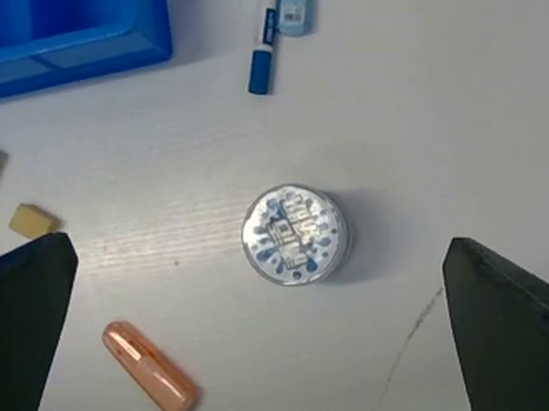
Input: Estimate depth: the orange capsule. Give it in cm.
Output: 46.8 cm
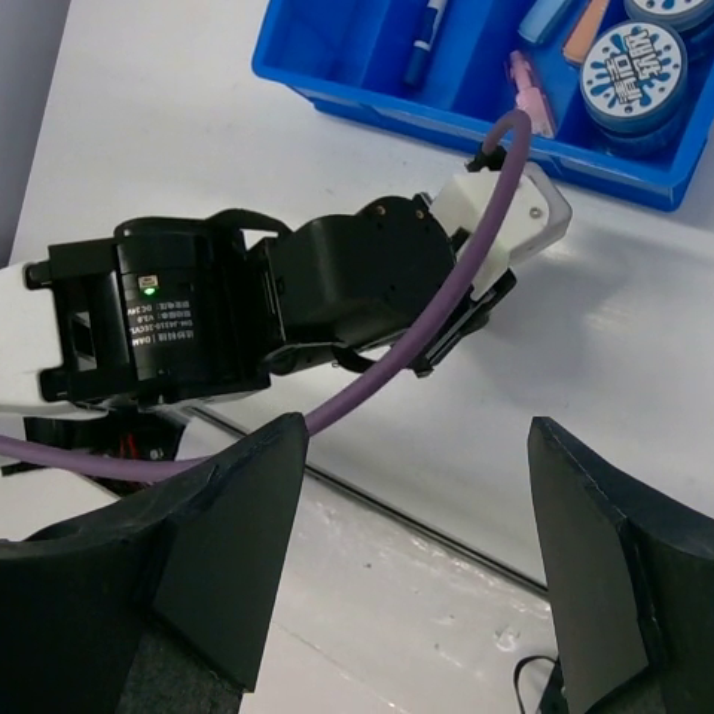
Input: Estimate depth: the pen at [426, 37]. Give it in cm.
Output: 47.5 cm
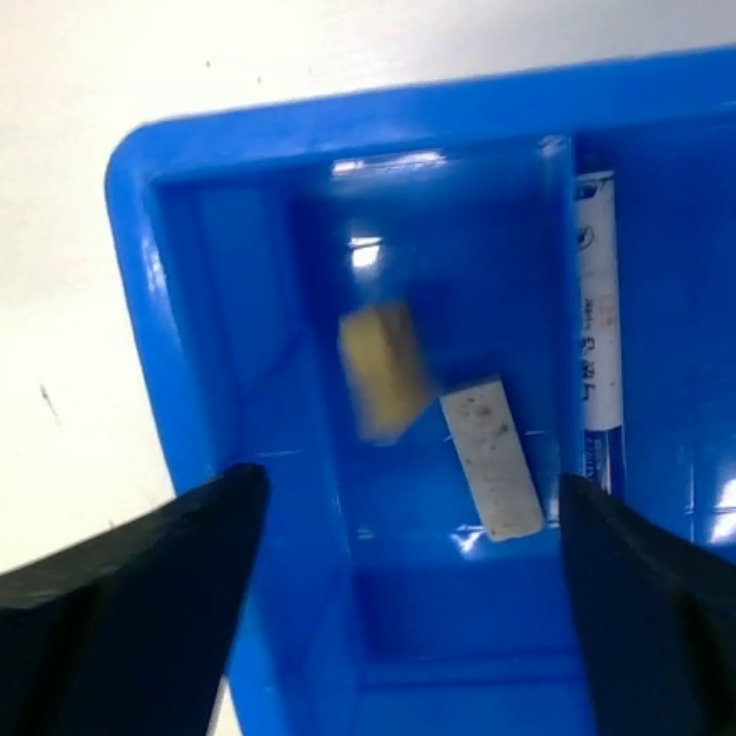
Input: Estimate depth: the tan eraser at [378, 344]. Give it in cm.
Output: 20.0 cm
